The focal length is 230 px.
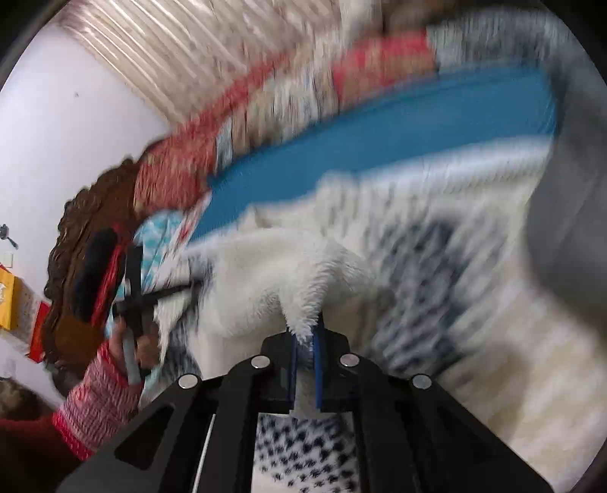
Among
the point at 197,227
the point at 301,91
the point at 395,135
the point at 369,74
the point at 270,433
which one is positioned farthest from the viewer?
the point at 197,227

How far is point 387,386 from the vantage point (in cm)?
6.5

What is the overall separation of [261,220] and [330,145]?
0.577 feet

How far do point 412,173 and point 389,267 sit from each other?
0.355 feet

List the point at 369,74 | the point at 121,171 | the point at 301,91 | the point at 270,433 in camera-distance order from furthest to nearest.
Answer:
the point at 121,171 > the point at 301,91 > the point at 369,74 > the point at 270,433

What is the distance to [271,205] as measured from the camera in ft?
1.227

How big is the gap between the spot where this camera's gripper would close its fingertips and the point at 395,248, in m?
0.098

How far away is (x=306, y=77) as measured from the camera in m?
0.394

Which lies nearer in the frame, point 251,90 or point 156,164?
point 251,90

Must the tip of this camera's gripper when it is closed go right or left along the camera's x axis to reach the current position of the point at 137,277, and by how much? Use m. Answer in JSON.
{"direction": "left", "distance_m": 0.249}

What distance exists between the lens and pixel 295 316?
0.113m

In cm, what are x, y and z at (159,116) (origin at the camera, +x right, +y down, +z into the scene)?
(-94.6, -92.9, 107.4)

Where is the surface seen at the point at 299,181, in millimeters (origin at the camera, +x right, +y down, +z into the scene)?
(-11, -124, 355)

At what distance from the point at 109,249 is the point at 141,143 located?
2.461 feet

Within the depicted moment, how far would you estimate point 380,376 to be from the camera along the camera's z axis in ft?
0.230

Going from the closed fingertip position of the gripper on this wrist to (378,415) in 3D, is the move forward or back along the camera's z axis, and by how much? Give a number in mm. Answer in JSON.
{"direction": "back", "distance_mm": 75}

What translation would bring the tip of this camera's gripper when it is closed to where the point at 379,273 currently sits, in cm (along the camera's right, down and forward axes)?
(5.6, -2.6, 4.8)

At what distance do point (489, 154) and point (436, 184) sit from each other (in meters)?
0.067

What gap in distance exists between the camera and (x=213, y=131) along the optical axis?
679mm

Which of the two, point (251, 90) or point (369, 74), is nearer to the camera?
point (369, 74)

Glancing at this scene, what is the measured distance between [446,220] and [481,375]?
0.386ft

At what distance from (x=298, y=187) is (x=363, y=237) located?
0.583 feet

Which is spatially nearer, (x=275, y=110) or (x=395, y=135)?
(x=395, y=135)

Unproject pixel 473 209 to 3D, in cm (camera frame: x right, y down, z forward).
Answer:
(13.1, -4.0, 14.7)

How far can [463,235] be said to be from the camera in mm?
144

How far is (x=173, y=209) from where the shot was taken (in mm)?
878

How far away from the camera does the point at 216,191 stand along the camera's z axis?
0.704 metres
